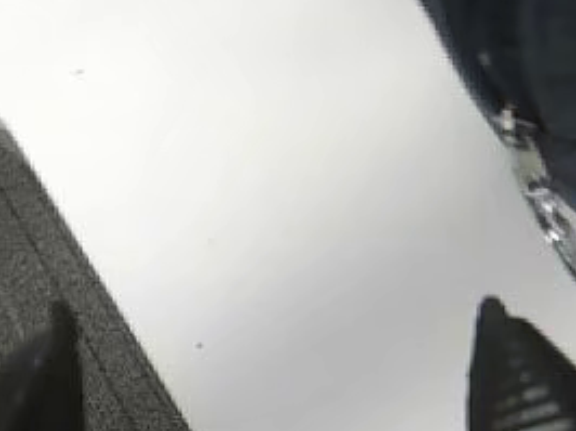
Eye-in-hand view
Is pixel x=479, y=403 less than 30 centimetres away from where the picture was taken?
Yes.
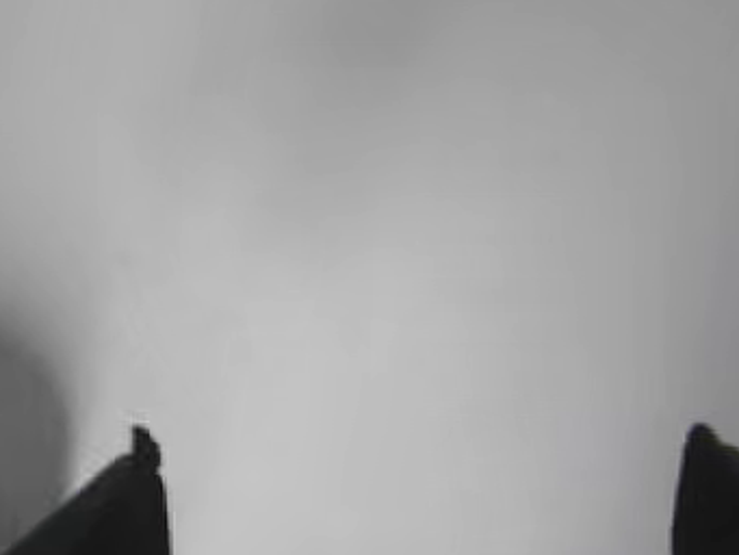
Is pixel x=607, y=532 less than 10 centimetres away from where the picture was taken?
No.
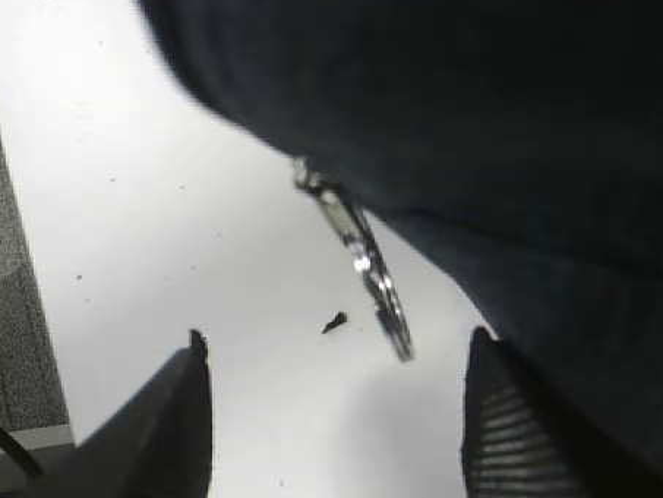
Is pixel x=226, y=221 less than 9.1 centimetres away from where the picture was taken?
No.
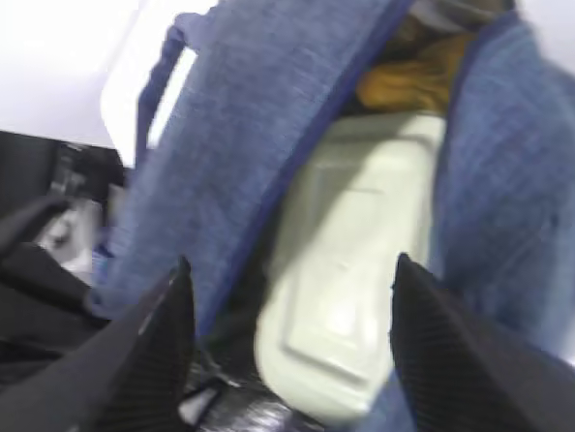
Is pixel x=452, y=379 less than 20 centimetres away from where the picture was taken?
Yes.
